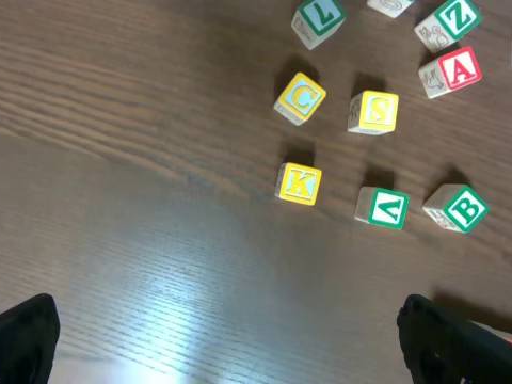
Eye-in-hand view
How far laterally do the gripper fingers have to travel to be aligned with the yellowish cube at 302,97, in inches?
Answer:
2.5 in right, approximately.
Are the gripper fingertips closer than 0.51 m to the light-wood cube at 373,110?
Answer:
Yes
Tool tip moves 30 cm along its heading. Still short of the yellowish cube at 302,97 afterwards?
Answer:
No
